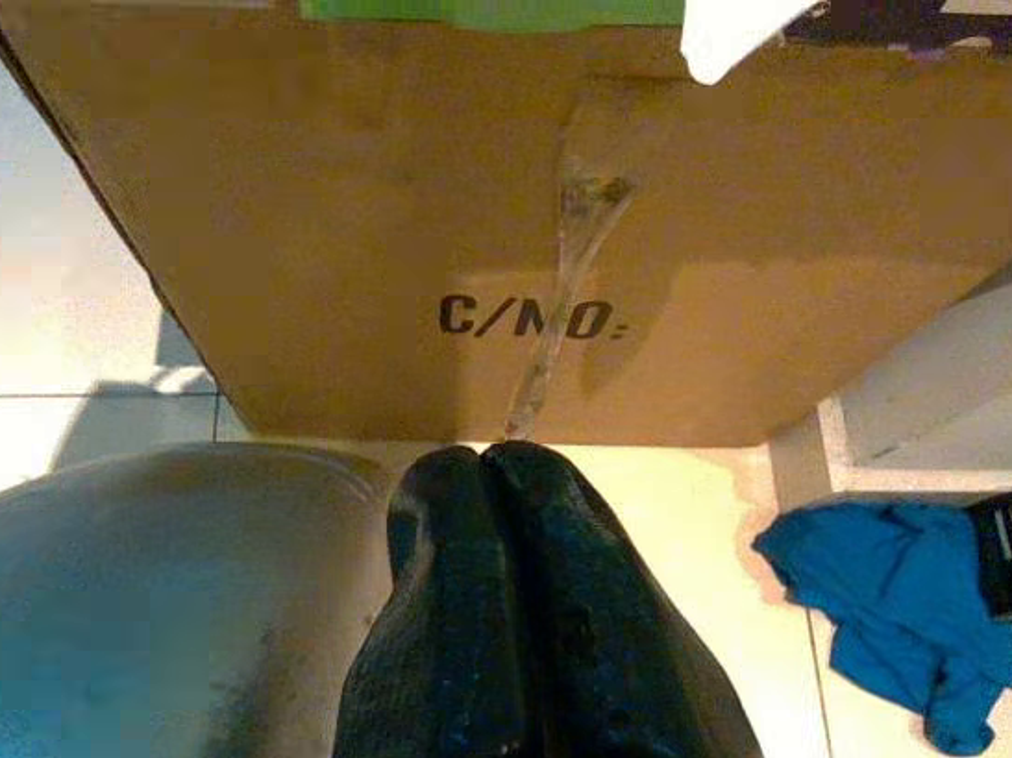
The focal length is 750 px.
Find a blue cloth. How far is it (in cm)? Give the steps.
Position in the image: (892, 572)
Edges: (844, 505), (992, 734)
Size in pixels = √((992 - 844)² + (734 - 505)²) = 273 px
Actual size ≈ 23.8 cm
Depth = focal length × actual size / size in pixels = 750 × 23.8 / 273 = 65.4 cm
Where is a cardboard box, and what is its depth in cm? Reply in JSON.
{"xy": [328, 193], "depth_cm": 38.7}
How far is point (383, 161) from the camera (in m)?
0.36
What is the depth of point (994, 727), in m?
0.68
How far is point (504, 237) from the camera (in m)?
0.42
